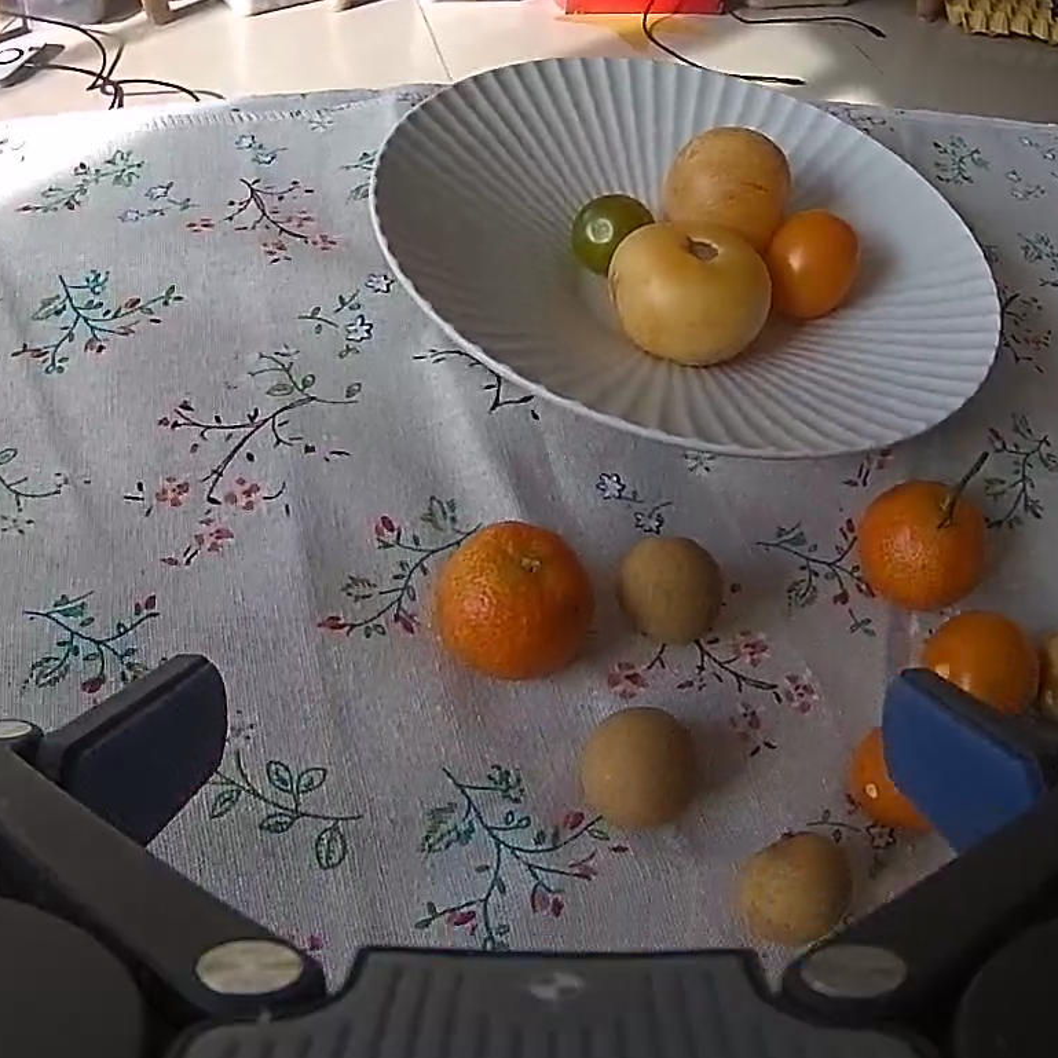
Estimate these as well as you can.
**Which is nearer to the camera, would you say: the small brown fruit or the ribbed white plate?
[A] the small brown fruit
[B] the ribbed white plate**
[A] the small brown fruit

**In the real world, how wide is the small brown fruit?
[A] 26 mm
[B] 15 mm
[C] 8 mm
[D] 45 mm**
[A] 26 mm

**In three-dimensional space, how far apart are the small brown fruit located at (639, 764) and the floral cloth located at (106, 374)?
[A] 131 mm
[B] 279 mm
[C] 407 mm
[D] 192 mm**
[D] 192 mm

